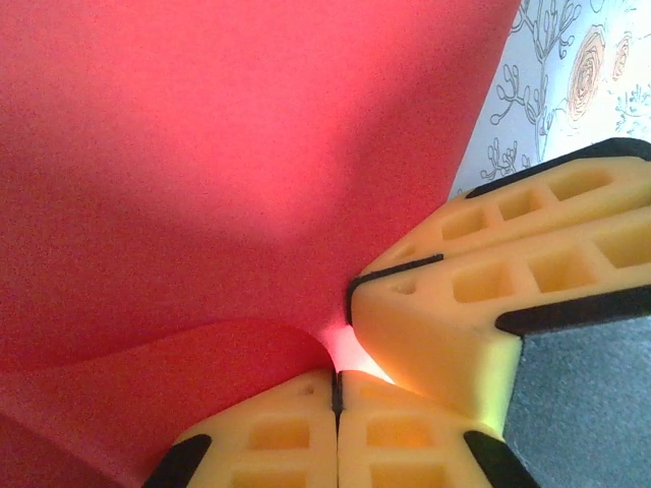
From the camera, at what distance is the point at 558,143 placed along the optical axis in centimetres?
15.5

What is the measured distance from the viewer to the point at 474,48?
9.6 cm

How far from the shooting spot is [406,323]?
0.07 meters

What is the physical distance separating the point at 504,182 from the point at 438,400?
5.4cm

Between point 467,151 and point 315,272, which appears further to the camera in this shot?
point 467,151

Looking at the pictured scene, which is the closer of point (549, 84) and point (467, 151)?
point (467, 151)

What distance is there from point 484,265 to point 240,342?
4.6cm

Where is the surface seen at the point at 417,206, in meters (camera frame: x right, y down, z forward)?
(0.022, -0.009, 0.098)

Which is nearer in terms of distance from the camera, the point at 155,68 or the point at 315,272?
the point at 155,68

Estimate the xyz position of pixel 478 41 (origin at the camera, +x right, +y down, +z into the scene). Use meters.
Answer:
(0.037, -0.050, 0.096)

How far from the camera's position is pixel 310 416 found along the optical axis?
0.07 metres

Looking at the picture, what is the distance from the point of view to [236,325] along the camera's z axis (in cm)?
6.9

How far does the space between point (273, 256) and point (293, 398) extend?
28mm

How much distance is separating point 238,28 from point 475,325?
56 millimetres

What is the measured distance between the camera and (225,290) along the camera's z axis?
6.5cm

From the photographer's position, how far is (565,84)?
0.14 metres

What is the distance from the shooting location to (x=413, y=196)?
96 mm

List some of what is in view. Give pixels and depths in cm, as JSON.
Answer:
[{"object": "sheet", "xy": [225, 173], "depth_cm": 6.0}]
